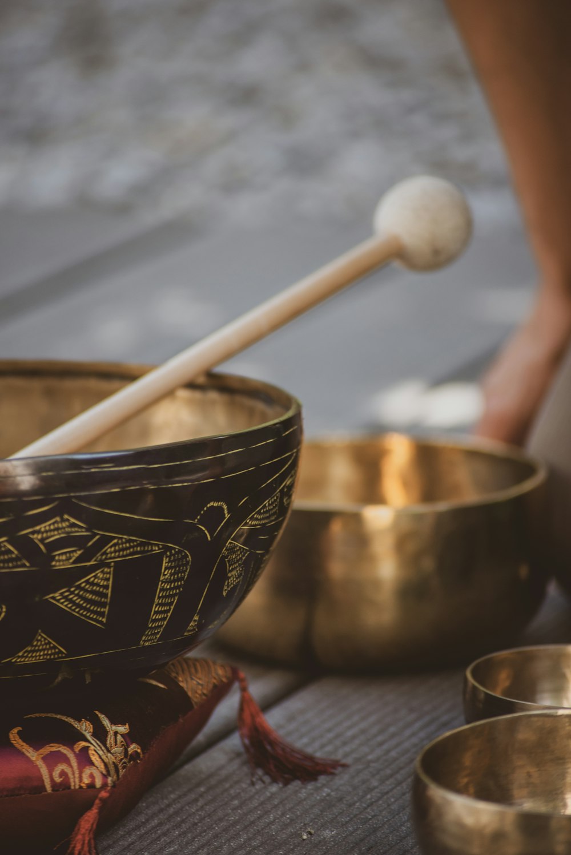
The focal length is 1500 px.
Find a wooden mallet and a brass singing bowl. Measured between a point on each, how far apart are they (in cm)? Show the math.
Wooden mallet: pixel (398, 238), depth ~ 76.1 cm
Brass singing bowl: pixel (398, 556), depth ~ 77.6 cm
Offset across the image ~ 16.4 cm
Depth offset = 77.6 - 76.1 = 1.5 cm
Total distance = sqrt(offset across the image**2 + depth offset**2) = sqrt(16.4**2 + 1.5**2) = 16.5 cm
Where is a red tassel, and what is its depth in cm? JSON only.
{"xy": [274, 746], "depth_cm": 70.5}
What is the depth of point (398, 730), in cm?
73.8
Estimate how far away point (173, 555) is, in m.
0.587
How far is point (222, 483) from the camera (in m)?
0.593
